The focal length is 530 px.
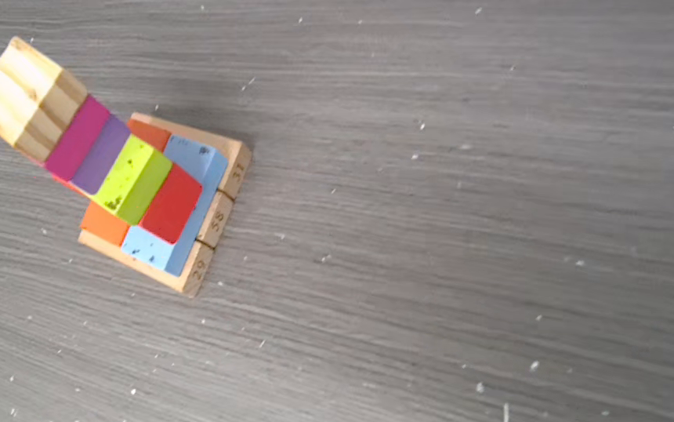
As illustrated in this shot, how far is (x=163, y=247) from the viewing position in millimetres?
237

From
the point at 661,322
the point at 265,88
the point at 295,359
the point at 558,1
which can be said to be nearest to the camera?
the point at 661,322

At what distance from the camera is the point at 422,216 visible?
242 millimetres

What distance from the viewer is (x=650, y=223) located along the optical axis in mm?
220

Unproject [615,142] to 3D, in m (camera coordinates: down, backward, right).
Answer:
(-0.024, -0.233, 0.108)

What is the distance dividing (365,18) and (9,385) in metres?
0.27

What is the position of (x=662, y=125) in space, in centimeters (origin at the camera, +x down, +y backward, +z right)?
(-3.0, -23.0, 12.4)

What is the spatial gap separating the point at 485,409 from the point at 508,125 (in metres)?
0.11

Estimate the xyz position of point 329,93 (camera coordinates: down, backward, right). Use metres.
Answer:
(-0.055, -0.275, -0.006)

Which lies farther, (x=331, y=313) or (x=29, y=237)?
(x=29, y=237)

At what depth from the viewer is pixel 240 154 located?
26.3 centimetres

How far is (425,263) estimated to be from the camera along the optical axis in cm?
23.5

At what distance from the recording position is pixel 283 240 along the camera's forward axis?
25.5cm

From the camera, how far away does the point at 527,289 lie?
22.2 centimetres

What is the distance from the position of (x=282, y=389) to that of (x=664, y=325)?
14.8 cm

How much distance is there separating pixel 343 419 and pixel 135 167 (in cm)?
13.0

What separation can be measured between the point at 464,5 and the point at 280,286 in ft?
0.50

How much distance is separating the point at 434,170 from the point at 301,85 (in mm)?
83

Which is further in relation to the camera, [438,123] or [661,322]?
[438,123]

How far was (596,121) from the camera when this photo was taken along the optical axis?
23.7 cm

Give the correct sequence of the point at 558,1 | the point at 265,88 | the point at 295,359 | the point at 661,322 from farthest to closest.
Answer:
the point at 265,88 > the point at 558,1 > the point at 295,359 > the point at 661,322

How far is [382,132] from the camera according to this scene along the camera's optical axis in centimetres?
26.0

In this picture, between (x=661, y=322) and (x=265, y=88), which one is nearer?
(x=661, y=322)
